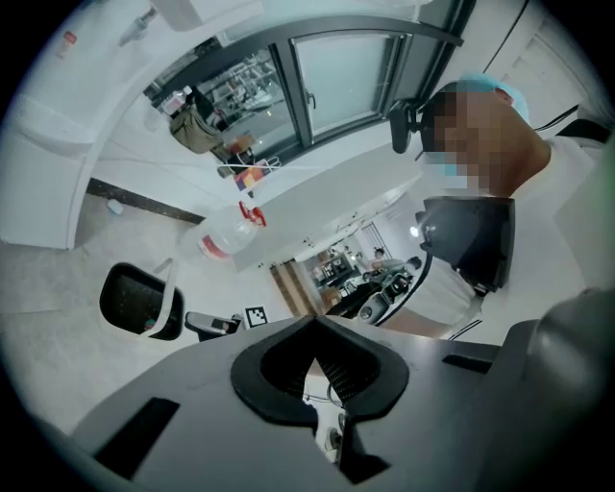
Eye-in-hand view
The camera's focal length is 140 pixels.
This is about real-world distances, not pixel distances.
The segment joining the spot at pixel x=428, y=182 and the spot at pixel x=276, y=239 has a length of 2.7 metres.
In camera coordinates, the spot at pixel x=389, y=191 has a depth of 1.1 metres.
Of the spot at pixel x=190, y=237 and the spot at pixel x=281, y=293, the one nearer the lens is the spot at pixel x=190, y=237.
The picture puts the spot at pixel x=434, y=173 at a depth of 1.8 metres.
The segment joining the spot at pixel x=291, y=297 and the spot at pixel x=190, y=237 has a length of 1.3 metres.
